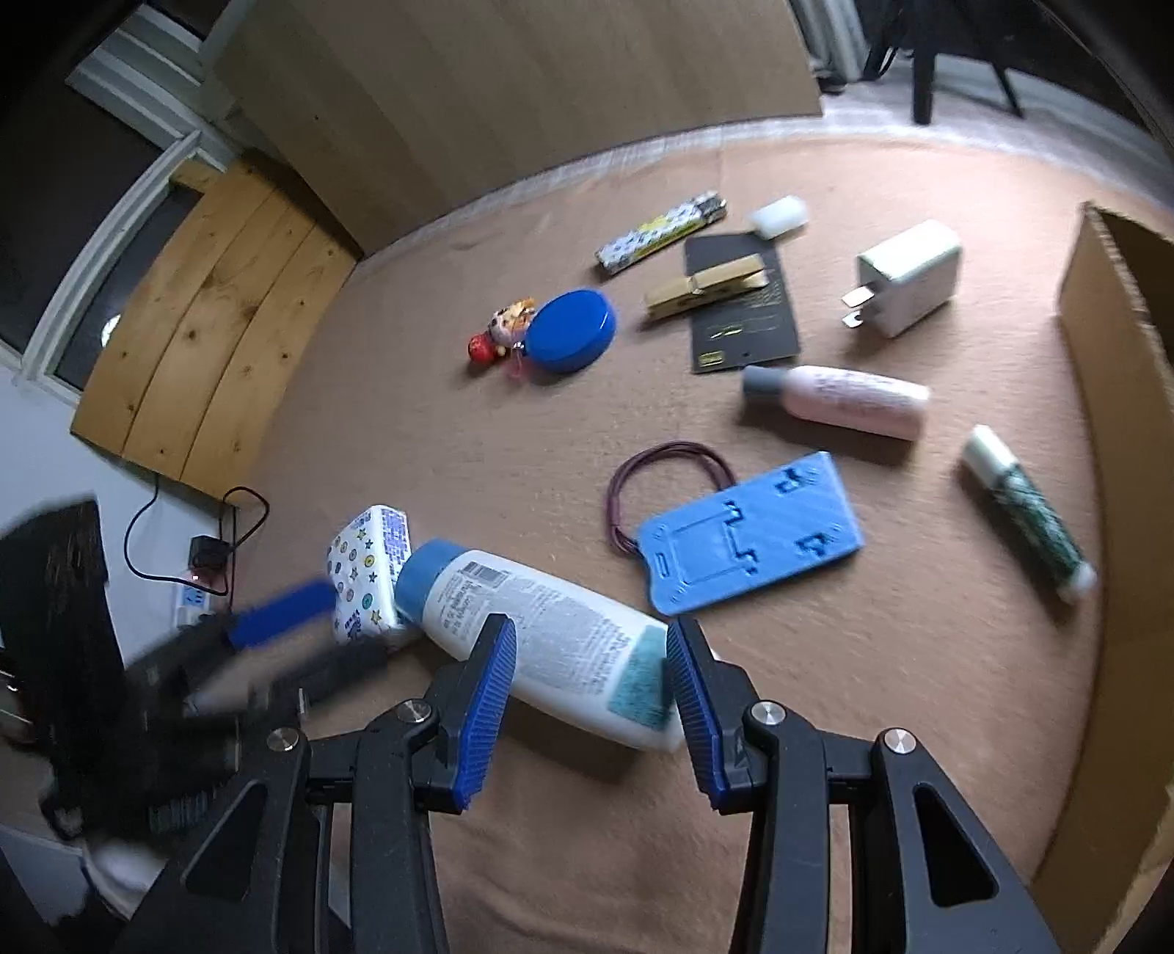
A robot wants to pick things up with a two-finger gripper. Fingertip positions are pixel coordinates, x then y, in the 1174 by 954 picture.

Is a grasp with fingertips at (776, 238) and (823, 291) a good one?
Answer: No

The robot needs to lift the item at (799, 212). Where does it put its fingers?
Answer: [[744, 241], [815, 208]]

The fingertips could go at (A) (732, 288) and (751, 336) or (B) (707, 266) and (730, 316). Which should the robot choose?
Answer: B

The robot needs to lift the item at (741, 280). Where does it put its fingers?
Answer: [[688, 266], [749, 319]]

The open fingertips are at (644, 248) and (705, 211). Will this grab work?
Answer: No

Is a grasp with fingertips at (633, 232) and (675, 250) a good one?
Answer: Yes

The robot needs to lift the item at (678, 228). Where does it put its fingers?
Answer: [[654, 208], [714, 249]]

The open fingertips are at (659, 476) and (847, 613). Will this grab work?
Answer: No

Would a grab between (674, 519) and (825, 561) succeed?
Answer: No

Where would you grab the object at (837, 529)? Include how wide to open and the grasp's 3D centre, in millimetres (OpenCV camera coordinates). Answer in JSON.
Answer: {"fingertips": [[723, 468], [770, 619]], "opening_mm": 60, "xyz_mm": [57, 11, 156]}

